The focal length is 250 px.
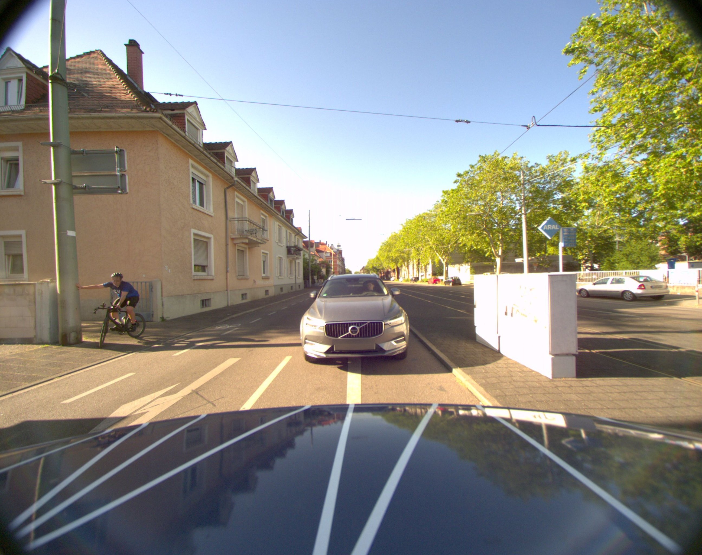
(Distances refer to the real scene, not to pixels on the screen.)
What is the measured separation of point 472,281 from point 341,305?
4099 cm

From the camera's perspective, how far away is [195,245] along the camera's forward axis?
11.6 meters

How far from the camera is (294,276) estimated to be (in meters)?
29.7

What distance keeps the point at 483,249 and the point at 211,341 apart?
40.7 m

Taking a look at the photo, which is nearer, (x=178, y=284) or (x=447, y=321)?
(x=447, y=321)

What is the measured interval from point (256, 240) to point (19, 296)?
10542 mm

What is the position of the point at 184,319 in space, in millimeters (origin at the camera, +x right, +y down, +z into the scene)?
(-7001, 1651, 10278)

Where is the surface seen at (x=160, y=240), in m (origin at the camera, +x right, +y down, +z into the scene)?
(-7.23, -1.48, 9.29)

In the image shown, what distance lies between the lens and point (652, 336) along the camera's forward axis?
5.81 meters

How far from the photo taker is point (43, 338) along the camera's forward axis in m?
5.78

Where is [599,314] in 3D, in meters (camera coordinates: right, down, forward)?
(8.98, 1.23, 8.98)

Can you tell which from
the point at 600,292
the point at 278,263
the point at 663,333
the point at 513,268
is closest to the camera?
the point at 663,333

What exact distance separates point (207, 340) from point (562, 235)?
30.0m

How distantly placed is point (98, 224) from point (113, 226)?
58cm

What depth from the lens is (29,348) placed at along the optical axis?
5.78 meters

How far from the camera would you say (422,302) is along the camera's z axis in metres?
14.1

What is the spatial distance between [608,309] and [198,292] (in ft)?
59.7

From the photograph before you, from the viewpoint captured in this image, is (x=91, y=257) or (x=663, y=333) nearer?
(x=663, y=333)

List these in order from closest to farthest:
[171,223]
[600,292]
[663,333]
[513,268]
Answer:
[663,333], [171,223], [600,292], [513,268]

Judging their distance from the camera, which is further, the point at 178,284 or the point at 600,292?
the point at 600,292

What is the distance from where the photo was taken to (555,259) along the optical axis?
1730 inches

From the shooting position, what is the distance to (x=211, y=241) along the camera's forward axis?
1257 cm

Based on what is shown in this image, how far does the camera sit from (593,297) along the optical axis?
16.7 m
